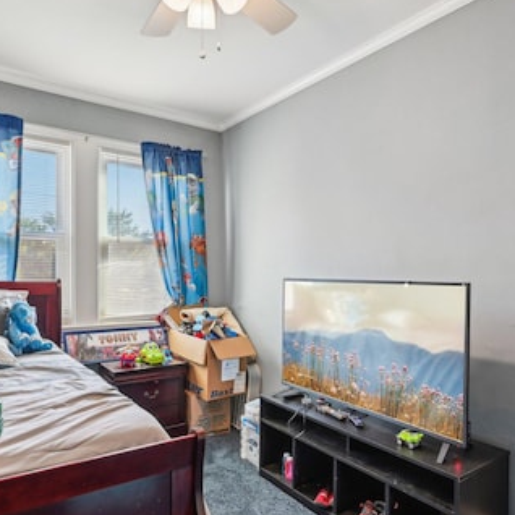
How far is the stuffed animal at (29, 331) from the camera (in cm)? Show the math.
Endpoints: (15, 301), (45, 351)
True size ≈ 33.3 cm
Size in the image = √((45 − 15)² + (351 − 301)²) = 58 px
Focal length ≈ 430 px
Depth = focal length × true size / size in the image = 430 × 33.3 / 58 = 246.9 cm
